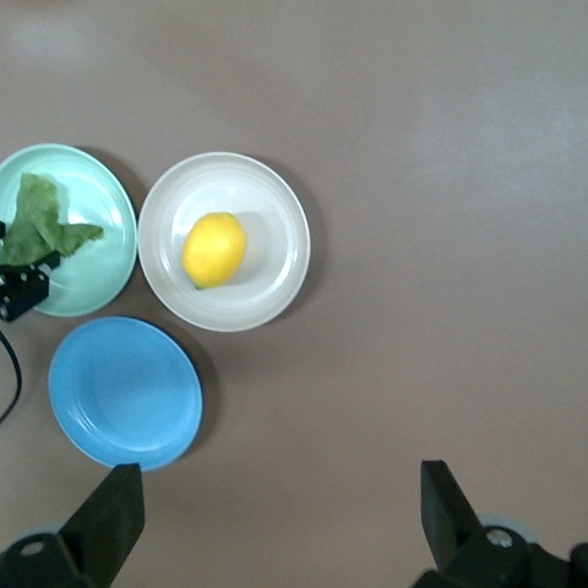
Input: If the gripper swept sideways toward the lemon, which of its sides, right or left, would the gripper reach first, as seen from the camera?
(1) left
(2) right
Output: 2
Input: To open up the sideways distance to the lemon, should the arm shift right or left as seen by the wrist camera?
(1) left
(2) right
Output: 2
